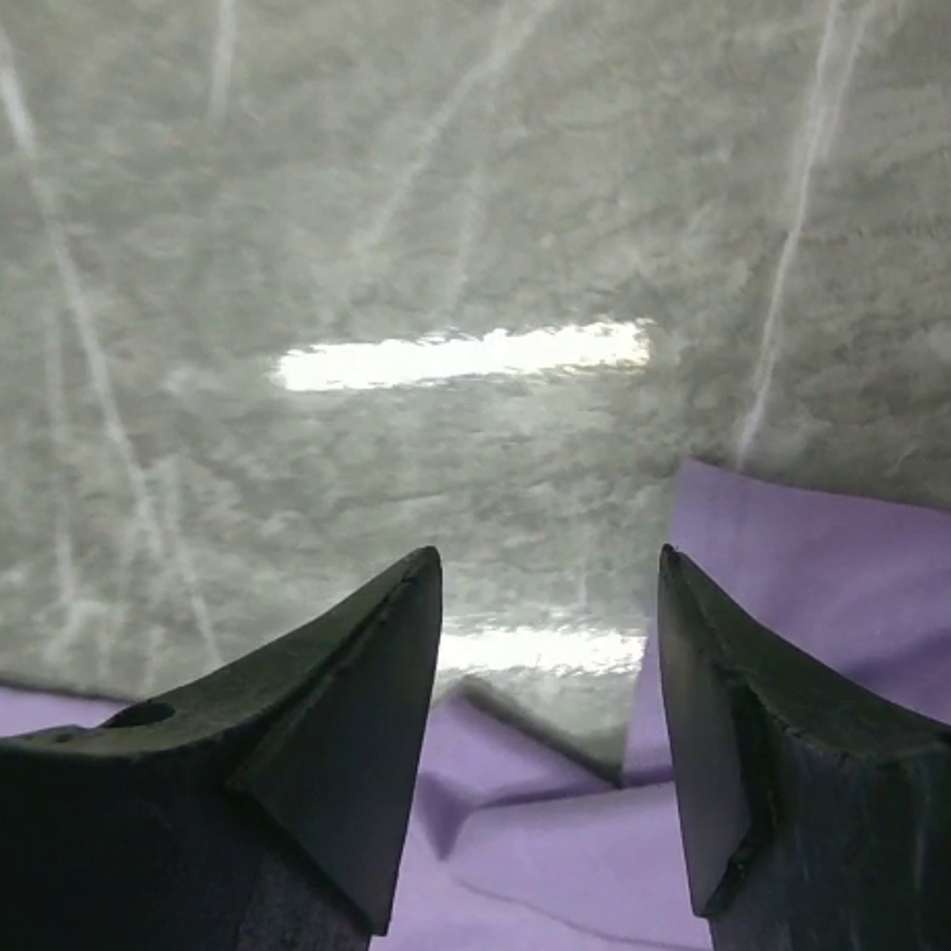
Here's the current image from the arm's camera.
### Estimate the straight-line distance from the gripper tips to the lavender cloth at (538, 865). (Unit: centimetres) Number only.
11.5

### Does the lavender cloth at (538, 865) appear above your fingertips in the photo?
no

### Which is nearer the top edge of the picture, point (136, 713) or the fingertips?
the fingertips

